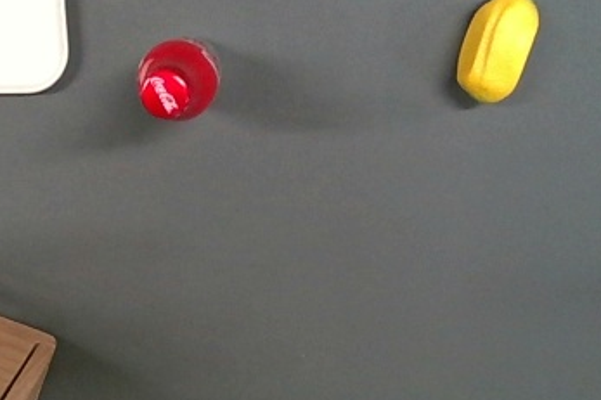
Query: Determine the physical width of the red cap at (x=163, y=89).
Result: Roughly 2.7 cm.
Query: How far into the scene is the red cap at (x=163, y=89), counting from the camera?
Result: Roughly 35.5 cm.
